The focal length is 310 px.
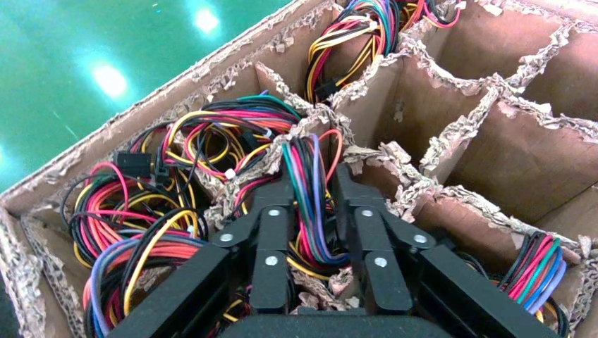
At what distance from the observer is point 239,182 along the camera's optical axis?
18.1 cm

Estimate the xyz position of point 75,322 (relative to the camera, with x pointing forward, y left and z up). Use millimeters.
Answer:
(151, 112, -75)

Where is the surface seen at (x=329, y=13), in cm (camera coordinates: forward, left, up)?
(28.7, -2.8, 15.0)

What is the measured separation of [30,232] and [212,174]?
10.3 centimetres

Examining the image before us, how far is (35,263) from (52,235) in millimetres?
29

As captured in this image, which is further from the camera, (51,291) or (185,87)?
(185,87)

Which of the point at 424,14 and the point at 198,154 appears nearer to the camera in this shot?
the point at 198,154

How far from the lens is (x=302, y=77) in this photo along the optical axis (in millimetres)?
305

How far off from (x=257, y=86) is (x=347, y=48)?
9.3 cm

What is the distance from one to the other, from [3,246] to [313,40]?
0.878 ft

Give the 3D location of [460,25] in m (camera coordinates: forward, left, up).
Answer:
(0.308, -0.163, 0.149)

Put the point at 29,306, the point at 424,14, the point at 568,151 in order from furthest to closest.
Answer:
the point at 424,14 > the point at 568,151 > the point at 29,306

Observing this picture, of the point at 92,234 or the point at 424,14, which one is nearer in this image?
the point at 92,234

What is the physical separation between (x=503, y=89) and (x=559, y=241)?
11.0 cm

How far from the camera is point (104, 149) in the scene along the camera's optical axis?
0.196 metres

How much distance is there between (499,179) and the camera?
0.258m

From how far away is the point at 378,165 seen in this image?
22.0 cm

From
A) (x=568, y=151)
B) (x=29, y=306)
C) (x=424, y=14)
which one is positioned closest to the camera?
(x=29, y=306)

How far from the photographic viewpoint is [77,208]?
173 millimetres

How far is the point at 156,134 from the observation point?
211 millimetres

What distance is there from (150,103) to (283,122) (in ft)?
0.302

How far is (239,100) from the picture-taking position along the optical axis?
0.679 ft

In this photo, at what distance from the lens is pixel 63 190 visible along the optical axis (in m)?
0.187
